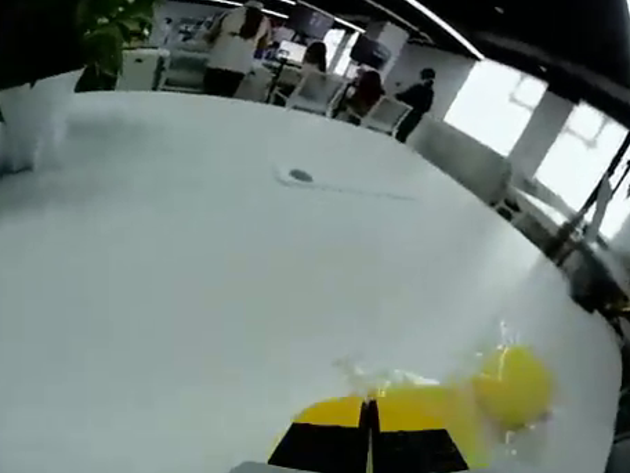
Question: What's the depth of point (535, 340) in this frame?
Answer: Approx. 30.1 cm

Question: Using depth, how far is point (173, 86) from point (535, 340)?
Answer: Approx. 313.7 cm

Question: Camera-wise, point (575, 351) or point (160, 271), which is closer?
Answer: Point (160, 271)

